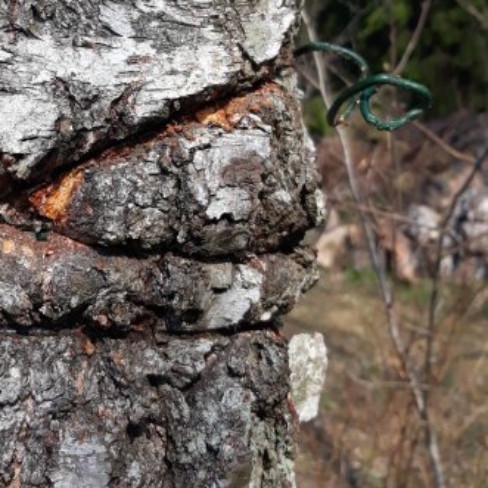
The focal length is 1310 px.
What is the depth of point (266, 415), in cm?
47.5
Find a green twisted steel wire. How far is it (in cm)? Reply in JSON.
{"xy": [369, 90], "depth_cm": 56.1}
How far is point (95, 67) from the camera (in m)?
0.443
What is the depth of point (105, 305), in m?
0.452
